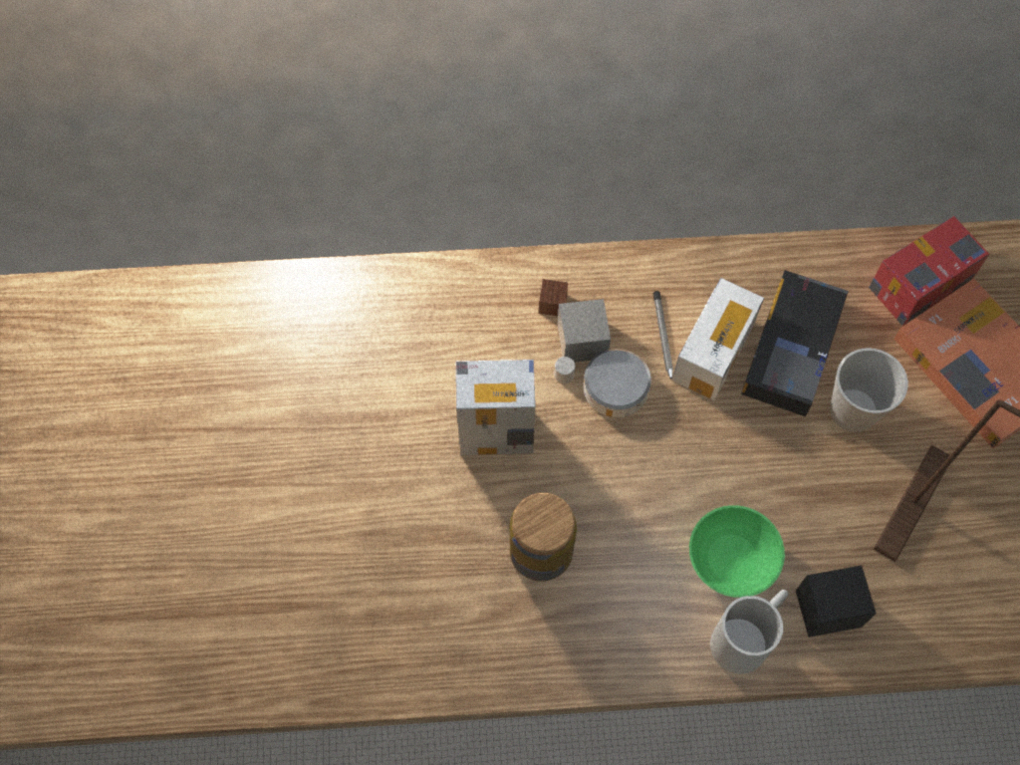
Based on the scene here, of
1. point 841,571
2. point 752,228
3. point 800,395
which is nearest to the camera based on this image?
point 841,571

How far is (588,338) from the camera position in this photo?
5.531 feet

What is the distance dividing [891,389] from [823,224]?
2.326 feet

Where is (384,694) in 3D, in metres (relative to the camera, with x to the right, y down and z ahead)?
(-0.147, 0.367, 1.561)

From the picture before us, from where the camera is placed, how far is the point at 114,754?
2205mm

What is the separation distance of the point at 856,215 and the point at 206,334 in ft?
3.777

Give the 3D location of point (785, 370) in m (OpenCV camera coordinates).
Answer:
(0.350, -0.016, 1.689)

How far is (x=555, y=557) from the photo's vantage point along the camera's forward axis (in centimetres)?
152.8

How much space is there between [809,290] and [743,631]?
45.6cm

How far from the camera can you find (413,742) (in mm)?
2214

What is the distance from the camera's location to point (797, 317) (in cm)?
172.0

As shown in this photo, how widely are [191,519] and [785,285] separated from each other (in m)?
0.816

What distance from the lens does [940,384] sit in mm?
1712

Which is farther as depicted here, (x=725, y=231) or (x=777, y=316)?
(x=725, y=231)

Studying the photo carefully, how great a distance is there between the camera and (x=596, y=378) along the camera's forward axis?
168.9 centimetres

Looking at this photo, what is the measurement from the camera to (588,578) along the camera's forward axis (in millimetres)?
1618

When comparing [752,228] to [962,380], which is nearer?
[962,380]
